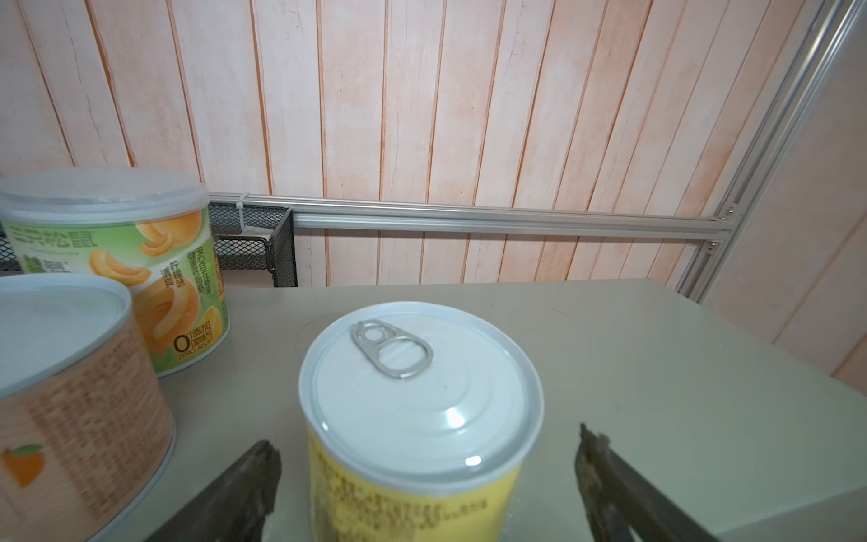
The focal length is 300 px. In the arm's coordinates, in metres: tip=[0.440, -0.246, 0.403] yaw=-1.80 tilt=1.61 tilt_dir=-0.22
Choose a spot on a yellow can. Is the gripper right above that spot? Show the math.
Yellow can: at (422, 399)
Going straight down, the gripper lands at: (422, 455)
Error right in the image ≈ -0.002 m
Error up in the image ≈ 0.003 m
Image right, in the arm's axes = (cos(yaw), sin(yaw)) = (cos(-1.80), sin(-1.80)) = (-0.227, -0.974)
Image up, in the arm's axes = (-sin(yaw), cos(yaw)) = (0.974, -0.227)
Move = error right × image right + error up × image up = -0.002 × (-0.227, -0.974) + 0.003 × (0.974, -0.227) = (0.003, 0.001) m
Target = tip + move = (0.440, -0.246) + (0.003, 0.001) = (0.443, -0.245) m
Length of the move = √(0.003² + 0.001²) = 0.003 m
Lined up (within 0.02 m)? 0.003 < 0.02, so yes
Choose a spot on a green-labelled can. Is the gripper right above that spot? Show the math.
Green-labelled can: at (118, 244)
Going straight down, the gripper lands at: (422, 455)
Error right in the image ≈ -0.134 m
Error up in the image ≈ 0.061 m
Image right, in the arm's axes = (cos(yaw), sin(yaw)) = (cos(-1.80), sin(-1.80)) = (-0.227, -0.974)
Image up, in the arm's axes = (-sin(yaw), cos(yaw)) = (0.974, -0.227)
Move = error right × image right + error up × image up = -0.134 × (-0.227, -0.974) + 0.061 × (0.974, -0.227) = (0.090, 0.117) m
Target = tip + move = (0.440, -0.246) + (0.090, 0.117) = (0.530, -0.129) m
Length of the move = √(0.090² + 0.117²) = 0.148 m
Lined up (within 0.02 m)? 0.148 ≥ 0.02, so no
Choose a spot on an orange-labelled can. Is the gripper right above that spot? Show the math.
Orange-labelled can: at (70, 375)
Going straight down, the gripper lands at: (422, 455)
Error right in the image ≈ -0.102 m
Error up in the image ≈ 0.004 m
Image right, in the arm's axes = (cos(yaw), sin(yaw)) = (cos(-1.80), sin(-1.80)) = (-0.227, -0.974)
Image up, in the arm's axes = (-sin(yaw), cos(yaw)) = (0.974, -0.227)
Move = error right × image right + error up × image up = -0.102 × (-0.227, -0.974) + 0.004 × (0.974, -0.227) = (0.027, 0.098) m
Target = tip + move = (0.440, -0.246) + (0.027, 0.098) = (0.467, -0.148) m
Length of the move = √(0.027² + 0.098²) = 0.102 m
Lined up (within 0.02 m)? 0.102 ≥ 0.02, so no
